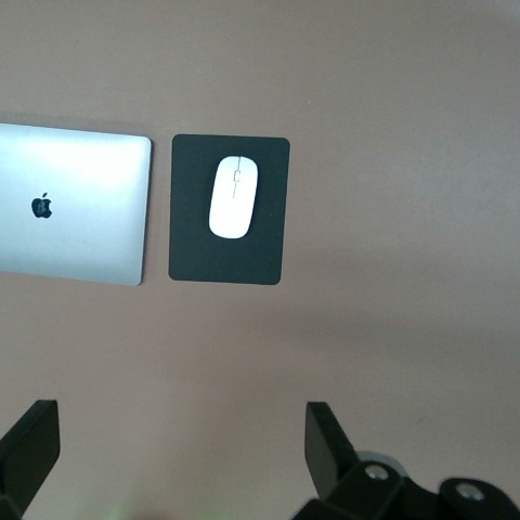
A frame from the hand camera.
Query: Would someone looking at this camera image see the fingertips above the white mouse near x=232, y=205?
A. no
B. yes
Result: A
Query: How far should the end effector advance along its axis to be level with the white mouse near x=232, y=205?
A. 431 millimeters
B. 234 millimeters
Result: A
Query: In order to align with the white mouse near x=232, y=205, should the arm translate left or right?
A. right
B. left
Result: A
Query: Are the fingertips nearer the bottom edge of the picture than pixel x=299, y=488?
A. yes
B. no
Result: B
